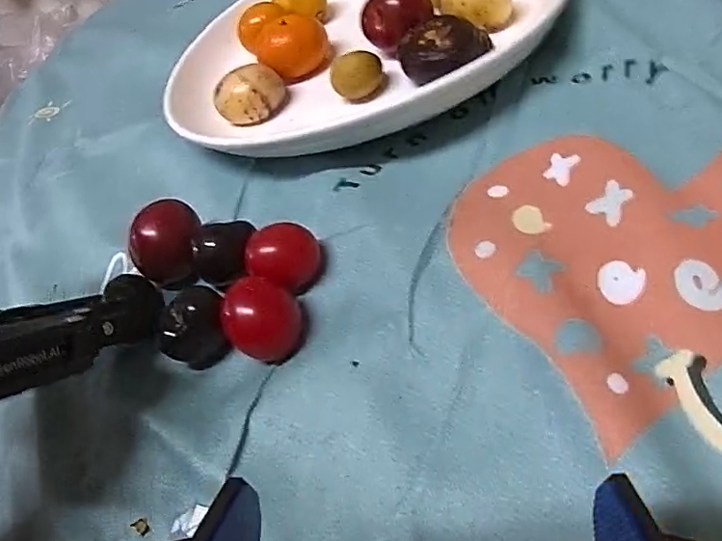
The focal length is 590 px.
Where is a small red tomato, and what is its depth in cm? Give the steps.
Position in the image: (264, 319)
Endpoints: (245, 353), (278, 286)
Span in pixels = √((278 − 245)² + (353 − 286)²) = 75 px
Actual span ≈ 2.8 cm
Distance from the camera = focal length × actual span / span in pixels = 590 × 2.8 / 75 = 22.0 cm
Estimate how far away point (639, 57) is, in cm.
25.3
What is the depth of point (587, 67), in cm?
26.9
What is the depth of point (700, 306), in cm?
18.3
